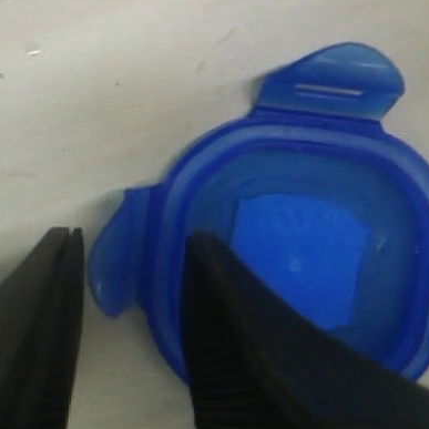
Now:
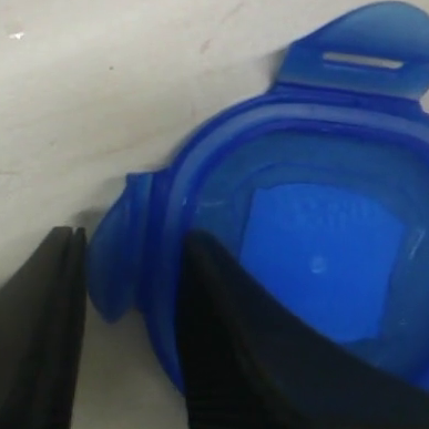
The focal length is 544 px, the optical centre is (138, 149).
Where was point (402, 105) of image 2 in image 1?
[365, 126]
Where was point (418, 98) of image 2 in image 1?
[379, 119]
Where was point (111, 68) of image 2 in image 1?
[117, 84]
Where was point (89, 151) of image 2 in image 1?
[96, 157]
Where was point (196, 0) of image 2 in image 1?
[193, 27]
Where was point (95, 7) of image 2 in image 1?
[104, 30]
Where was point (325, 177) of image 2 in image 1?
[301, 184]
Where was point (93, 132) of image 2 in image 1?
[100, 140]
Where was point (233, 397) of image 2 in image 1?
on the gripper
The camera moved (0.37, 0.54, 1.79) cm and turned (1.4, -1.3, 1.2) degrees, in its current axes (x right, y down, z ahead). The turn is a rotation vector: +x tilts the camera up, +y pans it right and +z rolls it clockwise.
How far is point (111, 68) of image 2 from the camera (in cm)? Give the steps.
Match in image 1: (117, 84)
Lens distortion: small
Without the rotation = (117, 84) rotated by (-1.4, 1.3, -1.2) degrees = (128, 98)
Parallax in y = 98 - 68 = 30 px
Pixels from centre = 98 - 149 = -51 px
Depth = (focal length * move down - pixels from centre * move ahead) / parallax = (544 * 0.54 - (-51) * 1.79) / 30 = (293.76 - (-91.29)) / 30 = 385.05 / 30 = 12.8 cm
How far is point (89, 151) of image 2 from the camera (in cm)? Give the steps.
Match in image 1: (96, 157)
Lens distortion: small
Without the rotation = (96, 157) rotated by (-1.4, 1.3, -1.2) degrees = (109, 171)
Parallax in x = 109 - 89 = 20 px
Pixels from centre = 109 - 138 = -29 px
Depth = (focal length * move right - pixels from centre * move ahead) / parallax = (544 * 0.37 - (-29) * 1.79) / 20 = (201.28 - (-51.91)) / 20 = 253.19 / 20 = 12.7 cm
